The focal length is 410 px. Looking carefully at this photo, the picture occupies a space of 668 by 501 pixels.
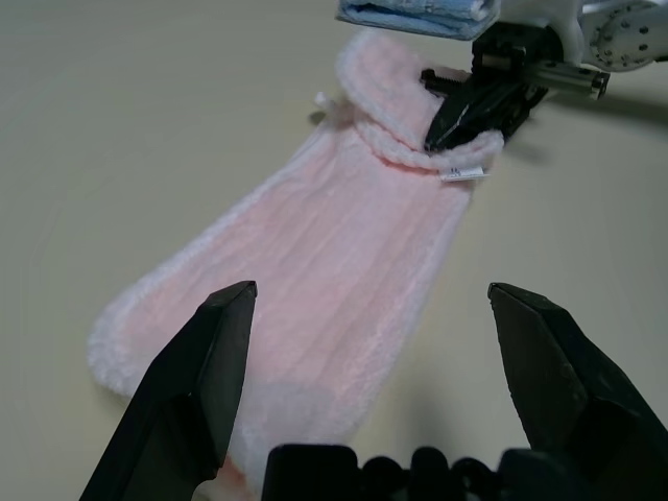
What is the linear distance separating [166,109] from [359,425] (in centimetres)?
30.6

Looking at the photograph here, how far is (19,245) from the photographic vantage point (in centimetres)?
23.4

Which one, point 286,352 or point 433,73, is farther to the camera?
point 433,73

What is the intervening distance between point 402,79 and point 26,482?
1.038ft

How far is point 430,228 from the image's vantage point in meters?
0.24

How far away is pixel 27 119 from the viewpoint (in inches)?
13.14

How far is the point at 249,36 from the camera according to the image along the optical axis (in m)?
0.47

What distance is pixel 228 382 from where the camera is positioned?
3.70 inches

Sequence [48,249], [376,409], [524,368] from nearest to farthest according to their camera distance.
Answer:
[524,368]
[376,409]
[48,249]

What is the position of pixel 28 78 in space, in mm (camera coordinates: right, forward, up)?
(-293, 387, 169)

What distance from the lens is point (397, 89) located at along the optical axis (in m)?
0.30

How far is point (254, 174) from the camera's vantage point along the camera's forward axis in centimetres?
28.2

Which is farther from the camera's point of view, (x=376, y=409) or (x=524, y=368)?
(x=376, y=409)

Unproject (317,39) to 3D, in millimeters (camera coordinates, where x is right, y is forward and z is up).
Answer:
(-19, 461, 246)

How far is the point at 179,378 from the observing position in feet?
0.25

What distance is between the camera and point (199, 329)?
0.296 ft

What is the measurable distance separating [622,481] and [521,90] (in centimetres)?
28.2

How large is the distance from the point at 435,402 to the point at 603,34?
0.981ft

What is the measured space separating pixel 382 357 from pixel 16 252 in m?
0.21

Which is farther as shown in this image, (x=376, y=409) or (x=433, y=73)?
(x=433, y=73)

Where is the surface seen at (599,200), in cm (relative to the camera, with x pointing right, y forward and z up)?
(17.4, 26.6, 3.6)

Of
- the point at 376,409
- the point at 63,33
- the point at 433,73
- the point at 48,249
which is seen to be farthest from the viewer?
the point at 63,33

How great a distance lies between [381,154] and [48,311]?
0.694 ft
